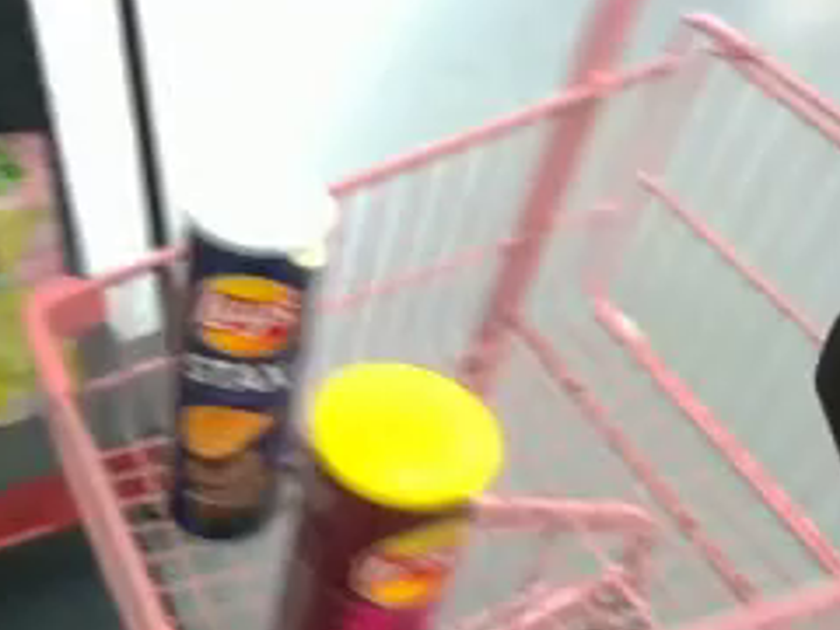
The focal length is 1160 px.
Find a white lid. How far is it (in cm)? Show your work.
Location: (260, 218)
Edge pixels: (190, 215), (334, 215)
Apparent size = 334 - 190 = 144 px
True size ~ 6.4 cm
Depth = focal length * true size / apparent size = 1160 * 6.4 / 144 = 51.6 cm
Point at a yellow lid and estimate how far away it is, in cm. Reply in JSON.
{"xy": [404, 428], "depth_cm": 41.3}
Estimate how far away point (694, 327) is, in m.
1.731
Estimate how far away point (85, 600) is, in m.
1.165
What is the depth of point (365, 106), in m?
2.159
